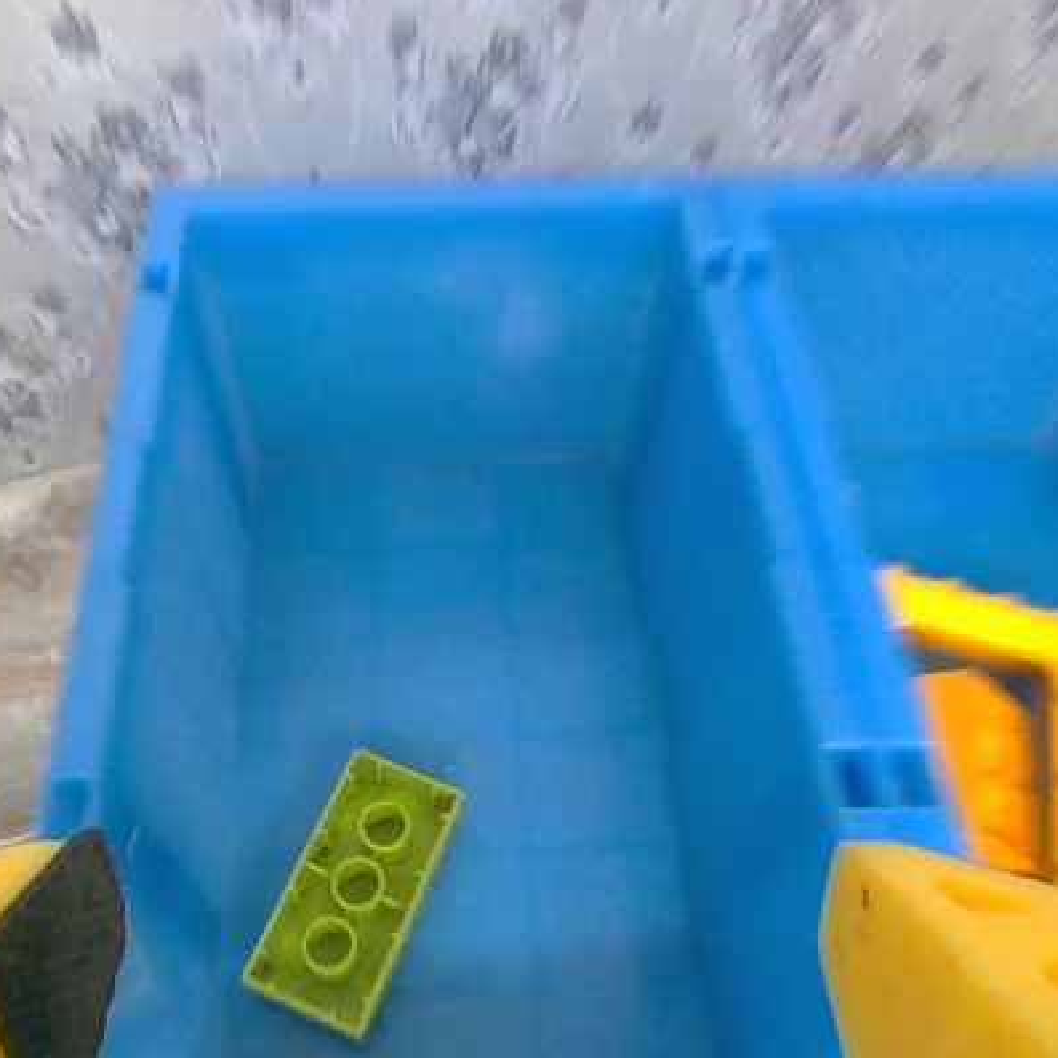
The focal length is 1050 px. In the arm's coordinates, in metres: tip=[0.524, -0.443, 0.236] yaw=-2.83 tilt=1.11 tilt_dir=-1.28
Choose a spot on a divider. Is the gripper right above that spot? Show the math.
Divider: at (755, 534)
Spot straight below the gripper: below the image
Offset right in the image ~ 0.068 m
Offset up in the image ~ 0.108 m
Image right, in the arm's axes = (cos(yaw), sin(yaw)) = (cos(-2.83), sin(-2.83)) = (-0.952, -0.307)
Image up, in the arm's axes = (-sin(yaw), cos(yaw)) = (0.307, -0.952)
Move = offset right * image right + offset up * image up = 0.068 * (-0.952, -0.307) + 0.108 * (0.307, -0.952) = (-0.032, -0.124) m
Goal = tip + move = (0.524, -0.443) + (-0.032, -0.124) = (0.492, -0.567) m
Length of the move = sqrt((-0.032)**2 + (-0.124)**2) = 0.128 m
Lined up (within 0.02 m)? 0.128 >= 0.02, so no
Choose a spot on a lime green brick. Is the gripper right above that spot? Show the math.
Lime green brick: at (355, 894)
Spot straight below the gripper: below the image
Offset right in the image ~ -0.021 m
Offset up in the image ~ 0.057 m
Image right, in the arm's axes = (cos(yaw), sin(yaw)) = (cos(-2.83), sin(-2.83)) = (-0.952, -0.307)
Image up, in the arm's axes = (-sin(yaw), cos(yaw)) = (0.307, -0.952)
Move = offset right * image right + offset up * image up = -0.021 * (-0.952, -0.307) + 0.057 * (0.307, -0.952) = (0.037, -0.048) m
Goal = tip + move = (0.524, -0.443) + (0.037, -0.048) = (0.561, -0.491) m
Length of the move = sqrt(0.037**2 + (-0.048)**2) = 0.061 m
Lined up (within 0.02 m)? 0.061 >= 0.02, so no
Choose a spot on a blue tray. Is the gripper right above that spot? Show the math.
Blue tray: at (409, 209)
Spot straight below the gripper: below the image
Offset right in the image ~ -0.011 m
Offset up in the image ~ 0.199 m
Image right, in the arm's axes = (cos(yaw), sin(yaw)) = (cos(-2.83), sin(-2.83)) = (-0.952, -0.307)
Image up, in the arm's axes = (-sin(yaw), cos(yaw)) = (0.307, -0.952)
Move = offset right * image right + offset up * image up = -0.011 * (-0.952, -0.307) + 0.199 * (0.307, -0.952) = (0.072, -0.186) m
Goal = tip + move = (0.524, -0.443) + (0.072, -0.186) = (0.596, -0.629) m
Length of the move = sqrt(0.072**2 + (-0.186)**2) = 0.199 m
Lined up (within 0.02 m)? 0.199 >= 0.02, so no
